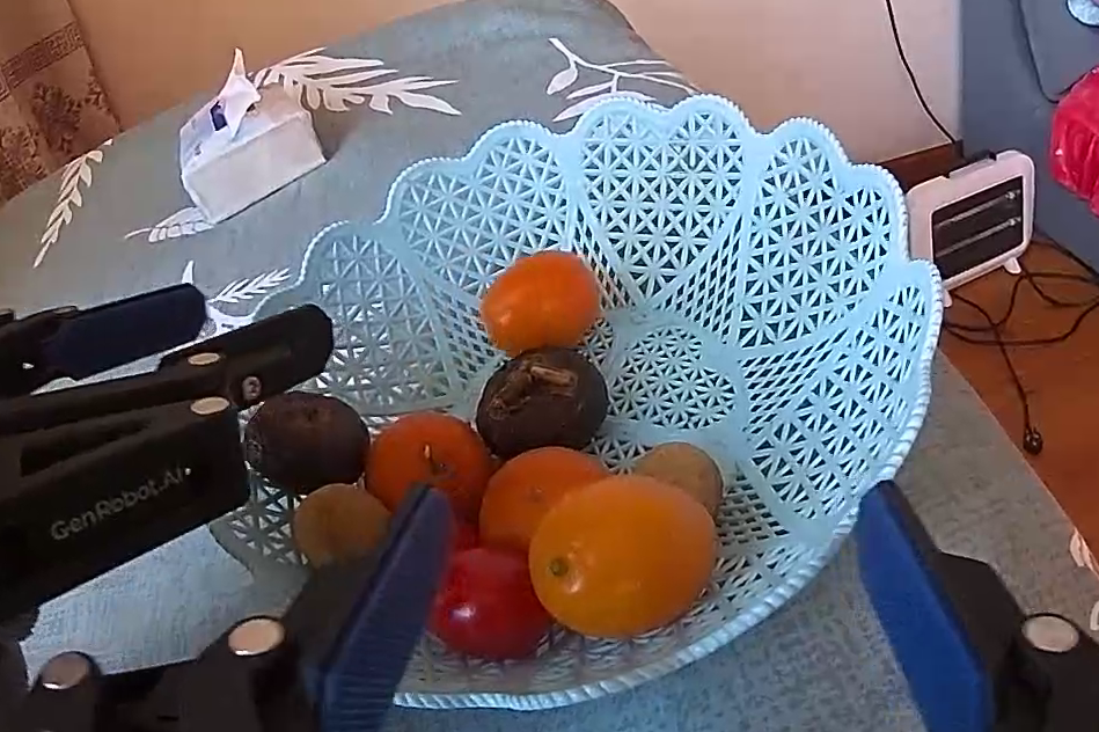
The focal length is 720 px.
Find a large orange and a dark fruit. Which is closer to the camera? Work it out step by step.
Large orange: at (623, 553), depth ≈ 13.6 cm
Dark fruit: at (542, 402), depth ≈ 20.6 cm
Depths: 13.6 < 20.6
Closer: large orange
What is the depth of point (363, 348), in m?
0.245
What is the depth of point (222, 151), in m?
0.386
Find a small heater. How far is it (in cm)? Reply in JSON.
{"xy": [974, 214], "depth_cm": 124.3}
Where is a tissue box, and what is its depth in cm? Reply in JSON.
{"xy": [250, 151], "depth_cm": 39.8}
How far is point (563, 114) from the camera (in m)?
0.404
